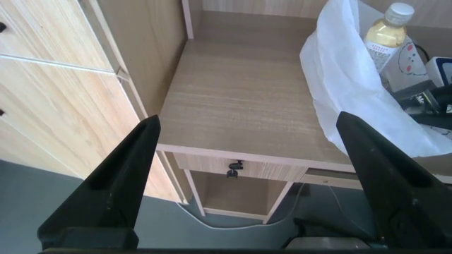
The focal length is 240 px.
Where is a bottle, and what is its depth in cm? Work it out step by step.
Location: (386, 34)
Edges: (374, 23), (401, 44)
Size in the image = √((401 - 374)² + (44 - 23)²) = 34 px
Real size ≈ 5.9 cm
Depth = focal length × real size / size in the image = 240 × 5.9 / 34 = 41.6 cm
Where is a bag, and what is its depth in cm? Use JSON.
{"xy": [347, 90], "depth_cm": 40.6}
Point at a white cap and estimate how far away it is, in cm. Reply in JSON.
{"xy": [399, 13], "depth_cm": 38.6}
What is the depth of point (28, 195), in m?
1.140
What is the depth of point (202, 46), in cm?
60.2
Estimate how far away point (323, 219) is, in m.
1.052
